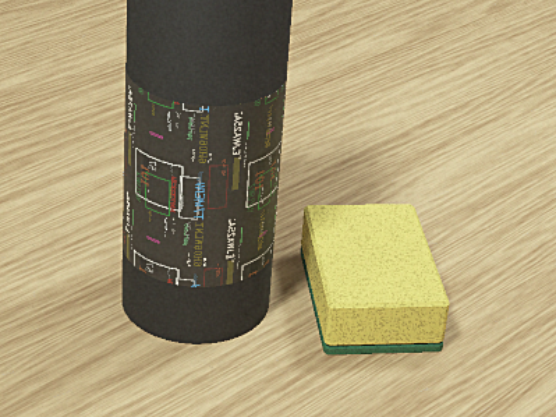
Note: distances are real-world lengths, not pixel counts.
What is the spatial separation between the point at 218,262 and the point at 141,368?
73mm

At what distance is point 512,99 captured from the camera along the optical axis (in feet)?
3.825

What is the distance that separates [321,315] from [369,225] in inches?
3.02

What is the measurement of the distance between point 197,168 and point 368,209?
0.166m

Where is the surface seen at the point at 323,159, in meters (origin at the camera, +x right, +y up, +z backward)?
(0.032, 0.034, -1.068)

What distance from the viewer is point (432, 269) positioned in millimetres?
895

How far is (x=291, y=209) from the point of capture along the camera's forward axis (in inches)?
39.71

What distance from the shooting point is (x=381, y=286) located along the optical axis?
877 mm

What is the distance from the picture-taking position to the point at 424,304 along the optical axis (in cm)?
86.6

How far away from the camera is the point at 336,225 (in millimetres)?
930

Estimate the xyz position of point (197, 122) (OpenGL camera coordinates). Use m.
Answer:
(-0.042, 0.045, -0.802)

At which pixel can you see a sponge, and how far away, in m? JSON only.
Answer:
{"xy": [372, 279], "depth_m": 0.882}

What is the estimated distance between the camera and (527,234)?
100.1 centimetres

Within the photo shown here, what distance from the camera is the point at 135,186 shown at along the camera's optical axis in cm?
84.3
